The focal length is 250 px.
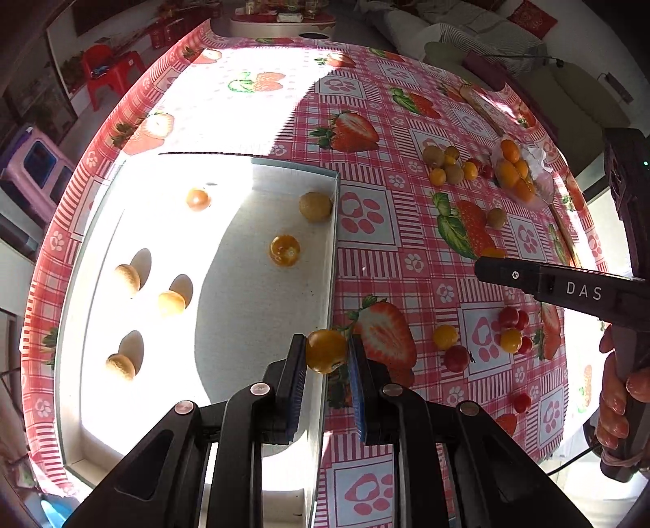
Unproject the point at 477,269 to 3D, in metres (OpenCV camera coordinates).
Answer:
(0.117, -0.006, 0.171)

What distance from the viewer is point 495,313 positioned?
0.214 metres

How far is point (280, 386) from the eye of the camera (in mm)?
82

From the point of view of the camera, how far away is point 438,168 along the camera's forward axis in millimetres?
241

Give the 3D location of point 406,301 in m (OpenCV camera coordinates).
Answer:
(0.066, 0.020, 0.201)

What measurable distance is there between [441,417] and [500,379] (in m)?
0.193

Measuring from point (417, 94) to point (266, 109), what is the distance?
10.75 inches

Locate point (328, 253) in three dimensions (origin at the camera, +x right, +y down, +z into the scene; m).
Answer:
(0.001, -0.017, 0.182)

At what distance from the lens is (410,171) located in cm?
25.5

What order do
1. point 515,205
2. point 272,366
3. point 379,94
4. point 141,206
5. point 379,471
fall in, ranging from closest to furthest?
point 272,366, point 379,471, point 141,206, point 515,205, point 379,94

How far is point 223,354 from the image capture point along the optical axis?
15.9cm

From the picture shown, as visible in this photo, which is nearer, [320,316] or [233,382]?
[233,382]

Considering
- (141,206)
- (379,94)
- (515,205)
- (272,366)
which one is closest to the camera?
(272,366)

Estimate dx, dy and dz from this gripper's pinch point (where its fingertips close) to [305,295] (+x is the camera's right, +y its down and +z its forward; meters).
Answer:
(-0.016, -0.021, 0.055)

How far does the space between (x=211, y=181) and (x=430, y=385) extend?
262 millimetres

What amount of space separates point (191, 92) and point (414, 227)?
360mm

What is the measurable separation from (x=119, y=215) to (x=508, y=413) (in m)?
0.436

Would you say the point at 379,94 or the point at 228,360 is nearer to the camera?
the point at 228,360

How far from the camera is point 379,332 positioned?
0.619 ft

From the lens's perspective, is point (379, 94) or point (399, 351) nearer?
point (399, 351)

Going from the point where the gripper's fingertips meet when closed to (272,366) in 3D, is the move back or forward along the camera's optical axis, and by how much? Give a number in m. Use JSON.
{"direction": "back", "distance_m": 0.035}

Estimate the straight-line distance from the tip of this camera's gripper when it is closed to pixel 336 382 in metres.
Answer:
0.058

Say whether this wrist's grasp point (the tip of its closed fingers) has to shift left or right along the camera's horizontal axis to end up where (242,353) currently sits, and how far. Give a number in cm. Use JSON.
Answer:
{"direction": "left", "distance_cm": 5.9}

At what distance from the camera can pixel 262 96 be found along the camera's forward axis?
0.870 ft

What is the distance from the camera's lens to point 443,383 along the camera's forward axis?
7.20 inches

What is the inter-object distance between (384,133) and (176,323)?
30.3cm

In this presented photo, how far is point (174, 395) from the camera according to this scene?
0.141 m
